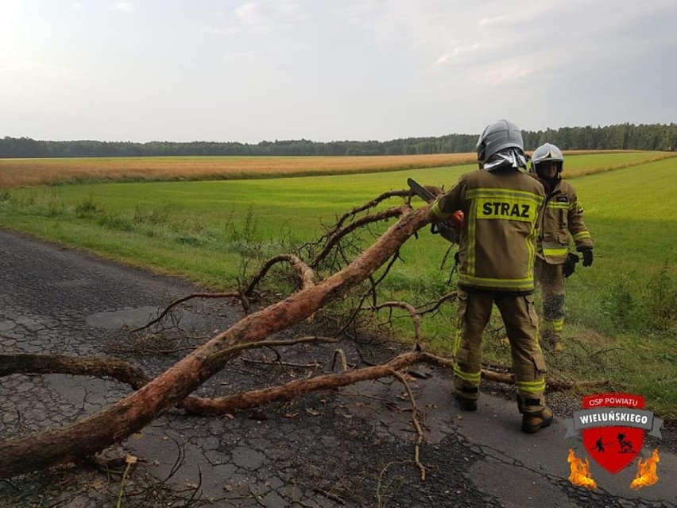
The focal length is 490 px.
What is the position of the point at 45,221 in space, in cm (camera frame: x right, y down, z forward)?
(-756, -84, 1276)

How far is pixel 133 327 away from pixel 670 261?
11.1 m

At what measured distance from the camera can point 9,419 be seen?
3.23m

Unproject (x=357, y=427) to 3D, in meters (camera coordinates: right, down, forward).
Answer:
(0.13, 1.16, 3.30)

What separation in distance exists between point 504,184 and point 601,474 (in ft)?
6.03

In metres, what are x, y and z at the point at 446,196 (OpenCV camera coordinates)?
(0.75, -0.40, 3.44)

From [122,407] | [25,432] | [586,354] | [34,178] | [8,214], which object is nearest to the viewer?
[122,407]

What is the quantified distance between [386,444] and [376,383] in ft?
3.06

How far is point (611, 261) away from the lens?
10.8 metres

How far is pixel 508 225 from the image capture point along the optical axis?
10.8ft

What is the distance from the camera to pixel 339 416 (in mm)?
3428

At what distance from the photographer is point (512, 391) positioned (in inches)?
154

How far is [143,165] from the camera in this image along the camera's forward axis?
55.5 m

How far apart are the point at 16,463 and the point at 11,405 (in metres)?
1.29

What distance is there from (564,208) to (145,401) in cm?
418

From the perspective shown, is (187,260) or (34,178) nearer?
(187,260)

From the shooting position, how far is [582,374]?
13.6 ft

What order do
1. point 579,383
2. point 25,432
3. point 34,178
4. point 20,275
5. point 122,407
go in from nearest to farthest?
point 122,407
point 25,432
point 579,383
point 20,275
point 34,178

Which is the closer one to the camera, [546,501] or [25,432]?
[546,501]

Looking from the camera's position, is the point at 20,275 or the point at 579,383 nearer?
the point at 579,383

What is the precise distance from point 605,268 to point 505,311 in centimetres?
784

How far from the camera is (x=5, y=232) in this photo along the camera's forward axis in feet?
36.2

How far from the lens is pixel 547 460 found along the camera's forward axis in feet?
9.73
